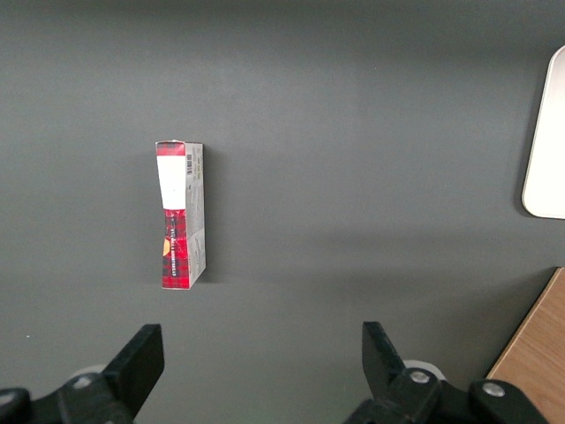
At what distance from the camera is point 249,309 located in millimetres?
588

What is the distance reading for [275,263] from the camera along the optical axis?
571 mm

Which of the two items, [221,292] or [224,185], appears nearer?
[224,185]

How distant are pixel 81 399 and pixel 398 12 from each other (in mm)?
569

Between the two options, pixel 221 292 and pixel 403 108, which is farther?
pixel 221 292

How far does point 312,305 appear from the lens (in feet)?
1.925

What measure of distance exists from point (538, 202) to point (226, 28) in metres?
0.552

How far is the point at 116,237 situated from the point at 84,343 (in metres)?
0.209

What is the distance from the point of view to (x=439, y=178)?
539mm

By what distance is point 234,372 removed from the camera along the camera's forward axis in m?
0.614

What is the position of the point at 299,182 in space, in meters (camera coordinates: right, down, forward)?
(0.023, -0.054, 0.543)

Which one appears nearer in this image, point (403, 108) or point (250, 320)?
point (403, 108)

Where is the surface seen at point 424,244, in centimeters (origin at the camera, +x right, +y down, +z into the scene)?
(22.9, 4.5, 56.2)

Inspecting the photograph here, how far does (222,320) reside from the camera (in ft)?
1.942

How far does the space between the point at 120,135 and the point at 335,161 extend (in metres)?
0.335

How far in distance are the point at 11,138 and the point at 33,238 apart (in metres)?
0.161

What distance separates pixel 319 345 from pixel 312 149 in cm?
33.9

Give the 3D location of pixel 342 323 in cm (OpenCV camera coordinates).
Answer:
(10.1, 18.6, 59.4)

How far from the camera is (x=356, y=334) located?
2.028ft

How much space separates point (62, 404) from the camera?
0.288 feet

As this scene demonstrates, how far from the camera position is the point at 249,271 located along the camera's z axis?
22.59 inches
